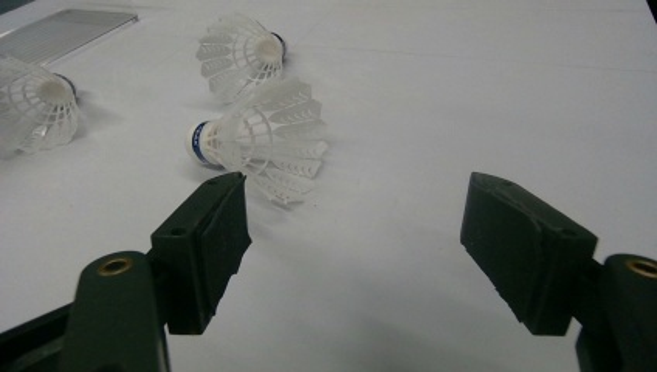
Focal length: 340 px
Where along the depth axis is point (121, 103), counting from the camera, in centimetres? The depth is 27.5 centimetres.
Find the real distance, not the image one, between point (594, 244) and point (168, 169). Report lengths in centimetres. Close to 21.0 centimetres.
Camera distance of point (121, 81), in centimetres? 30.3 centimetres or so.
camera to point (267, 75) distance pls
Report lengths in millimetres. It's about 279 millimetres away.
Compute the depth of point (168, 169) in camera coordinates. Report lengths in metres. Somewhere near 0.209 metres.
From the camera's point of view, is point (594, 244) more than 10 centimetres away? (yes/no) No
